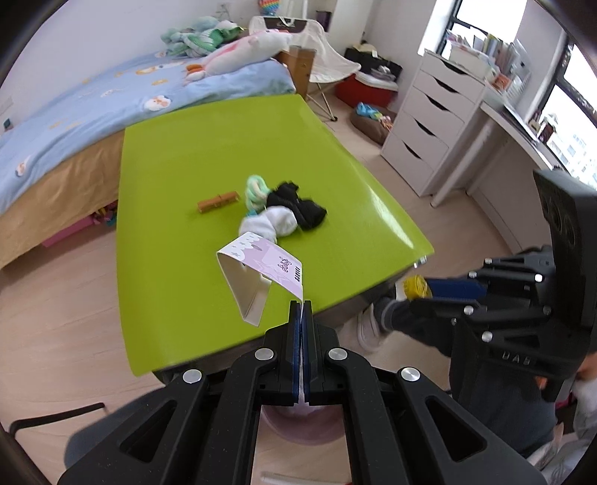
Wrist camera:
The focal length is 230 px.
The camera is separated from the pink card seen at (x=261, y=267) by 4.4 inches.
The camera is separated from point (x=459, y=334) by 4.9 inches.
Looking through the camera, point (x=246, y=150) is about 15.3 inches away.
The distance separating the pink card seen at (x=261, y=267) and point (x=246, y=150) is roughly 13.7 inches.
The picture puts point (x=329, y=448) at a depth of 17.4 inches.
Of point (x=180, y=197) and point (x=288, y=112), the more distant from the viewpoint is point (x=288, y=112).
